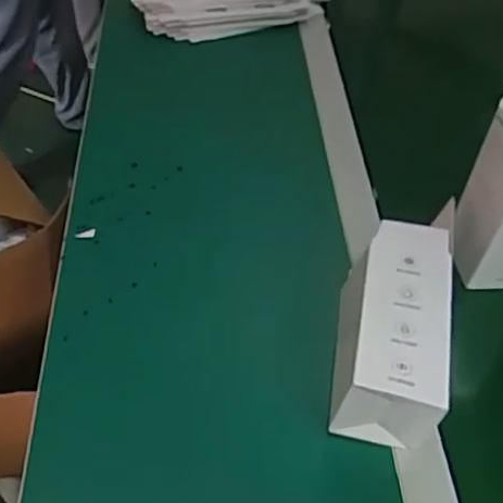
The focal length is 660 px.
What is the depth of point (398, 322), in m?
0.537
